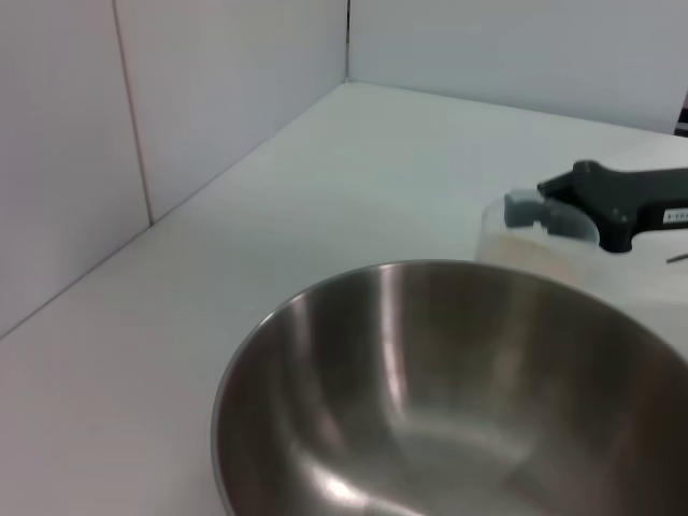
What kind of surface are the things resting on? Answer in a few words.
A plain white surface
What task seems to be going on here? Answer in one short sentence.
A dark gripper seems to be handling a small clear container.
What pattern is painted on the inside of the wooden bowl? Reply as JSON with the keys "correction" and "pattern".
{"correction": "The bowl is metal, not wooden, and its inside is plain.", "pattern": null}
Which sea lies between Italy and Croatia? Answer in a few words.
The Adriatic Sea
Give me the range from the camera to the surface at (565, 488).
Roughly 34.4 cm.
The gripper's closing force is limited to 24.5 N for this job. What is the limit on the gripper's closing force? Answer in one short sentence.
The closing force is limited to 24.5 N.
